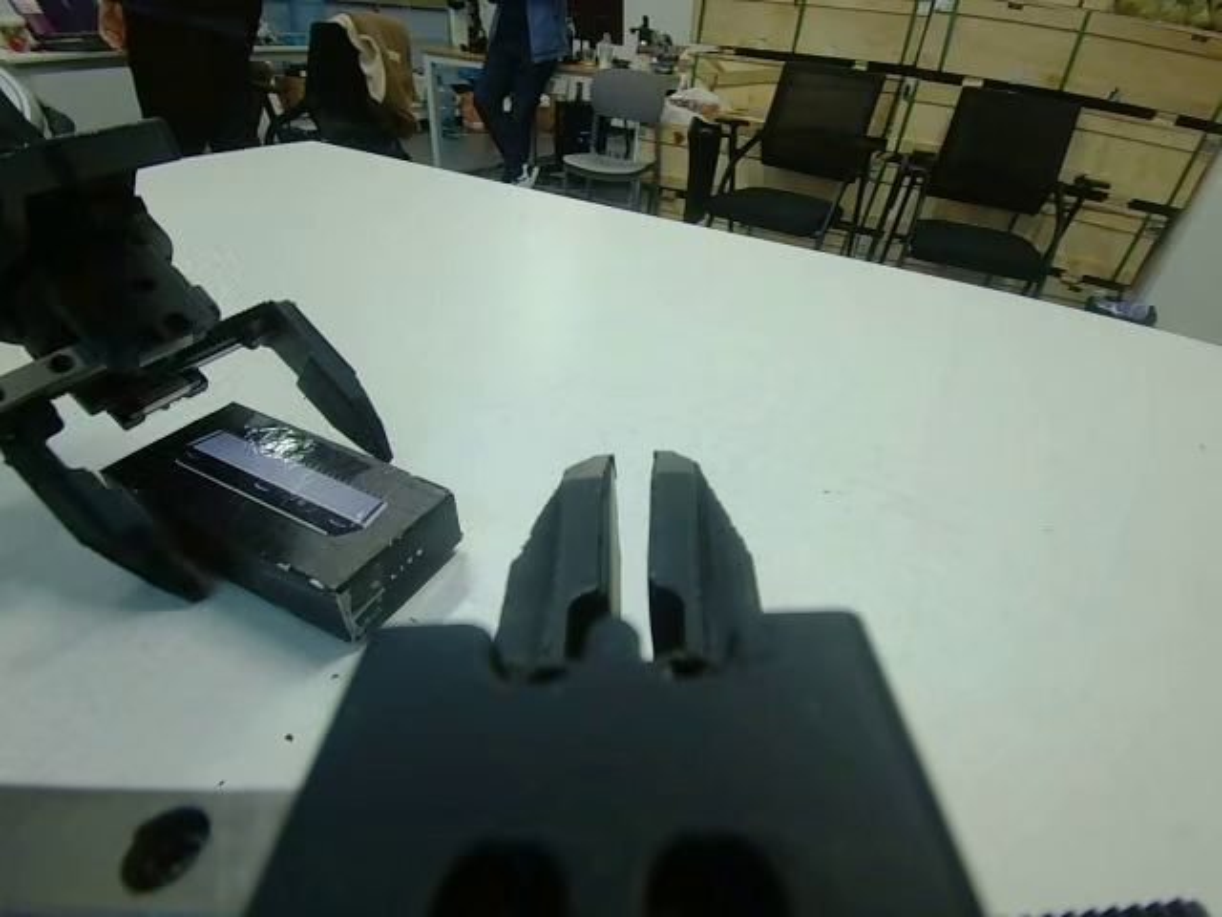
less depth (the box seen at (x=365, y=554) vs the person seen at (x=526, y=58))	the box
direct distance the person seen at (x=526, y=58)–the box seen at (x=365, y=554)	3.8 m
